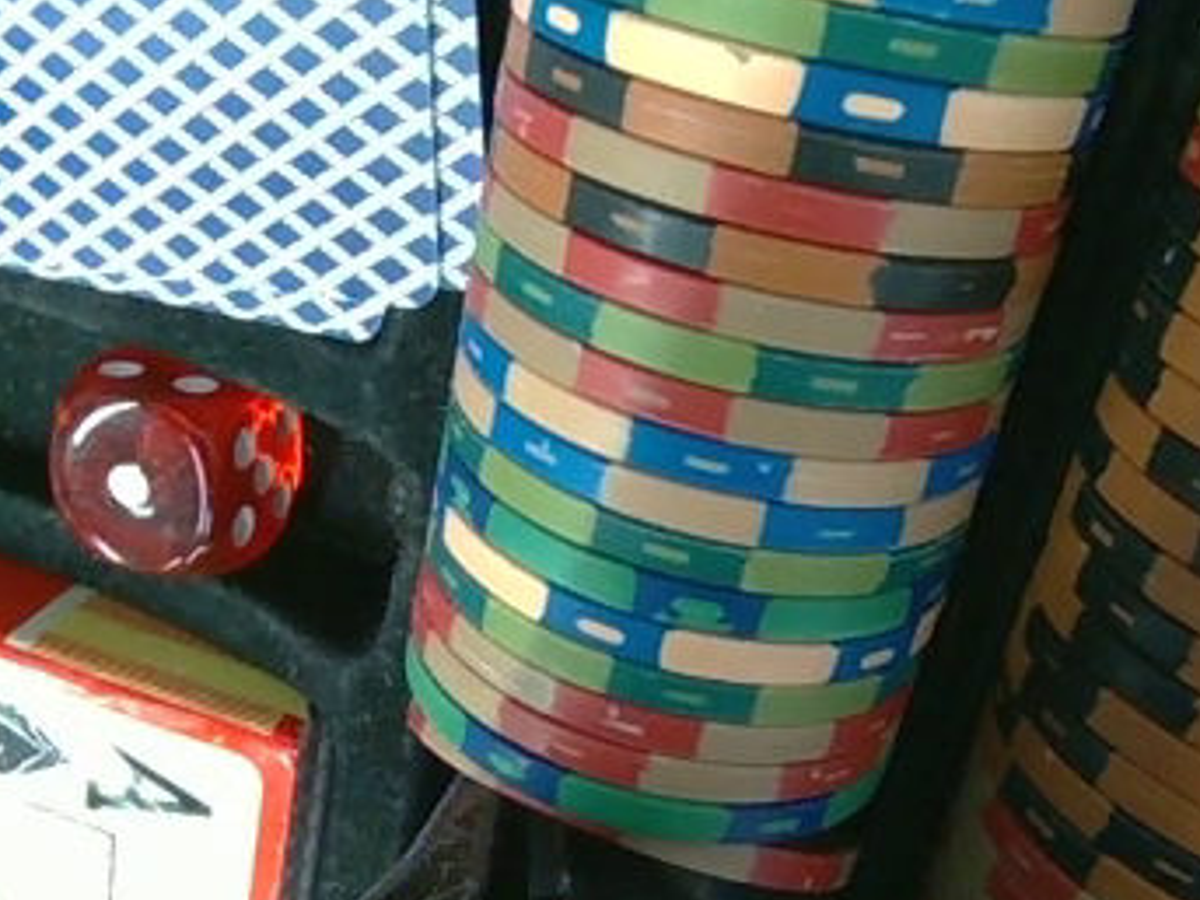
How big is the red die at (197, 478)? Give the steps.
Real span ≈ 2.2 cm
Edges: (58, 432), (287, 509)
Apparent span = sqrt((287 - 58)^2 + (509 - 432)^2) = 242 px
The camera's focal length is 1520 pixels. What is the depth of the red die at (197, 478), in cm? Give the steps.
Depth = focal length * real span / apparent span = 1520 * 2.2 / 242 = 13.8 cm
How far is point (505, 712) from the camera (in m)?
0.109
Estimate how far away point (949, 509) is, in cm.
10.3
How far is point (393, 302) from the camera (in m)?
0.120
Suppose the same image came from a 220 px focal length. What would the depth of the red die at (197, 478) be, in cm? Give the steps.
Depth = focal length * real span / apparent span = 220 * 2.2 / 242 = 2.0 cm
